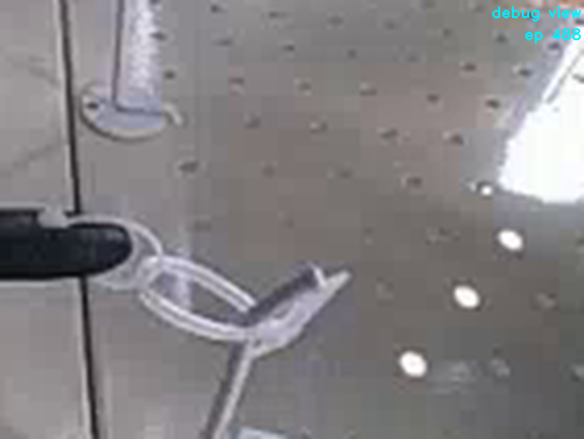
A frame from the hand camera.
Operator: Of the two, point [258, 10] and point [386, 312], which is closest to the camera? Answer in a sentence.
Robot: That's point [386, 312].
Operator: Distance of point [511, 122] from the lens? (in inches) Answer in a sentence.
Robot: It's about 16.2 inches away.
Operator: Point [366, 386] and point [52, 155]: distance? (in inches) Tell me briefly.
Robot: Best guess: 5.2 inches.
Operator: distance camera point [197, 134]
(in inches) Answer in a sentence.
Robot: It's roughly 13.3 inches from the lens.
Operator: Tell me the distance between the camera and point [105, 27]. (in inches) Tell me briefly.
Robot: About 14.9 inches.
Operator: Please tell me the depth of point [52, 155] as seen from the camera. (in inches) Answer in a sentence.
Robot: I'd say 12.0 inches.
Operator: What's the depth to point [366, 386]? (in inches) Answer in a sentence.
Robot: That's 10.7 inches.
